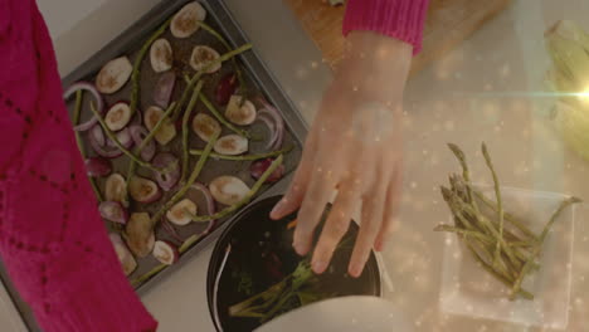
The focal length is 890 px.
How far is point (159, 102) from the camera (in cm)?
82.0
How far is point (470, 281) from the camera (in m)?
0.801
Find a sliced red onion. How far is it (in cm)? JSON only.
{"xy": [208, 205], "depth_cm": 81.6}
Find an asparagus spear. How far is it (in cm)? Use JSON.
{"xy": [499, 201], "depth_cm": 78.2}
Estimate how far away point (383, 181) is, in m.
0.664
